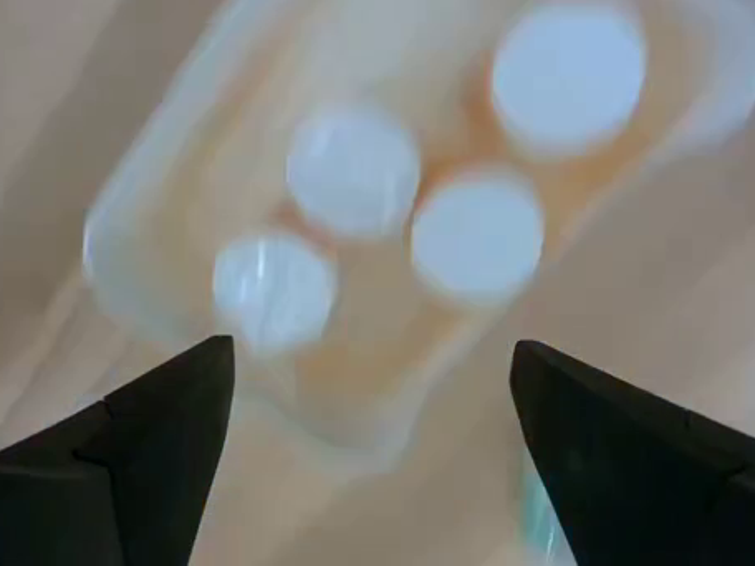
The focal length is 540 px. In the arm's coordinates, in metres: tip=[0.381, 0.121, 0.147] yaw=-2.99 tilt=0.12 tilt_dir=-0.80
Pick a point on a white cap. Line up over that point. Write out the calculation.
White cap: at (351, 171)
Spot straight below the gripper: (371, 235)
Offset right in the picture ≈ -0.007 m
Offset up in the picture ≈ 0.035 m
Picture right, in the arm's axes = (cos(yaw), sin(yaw)) = (cos(-2.99), sin(-2.99)) = (-0.989, -0.151)
Picture up, in the arm's axes = (-sin(yaw), cos(yaw)) = (0.151, -0.989)
Move = offset right * picture right + offset up * picture up = -0.007 * (-0.989, -0.151) + 0.035 * (0.151, -0.989) = (0.012, -0.034) m
Target = tip + move = (0.381, 0.121) + (0.012, -0.034) = (0.393, 0.087) m
Distance to move = sqrt(0.012^2 + (-0.034)^2) = 0.036 m
Lined up already (within 0.02 m)? 0.036 >= 0.02, so no
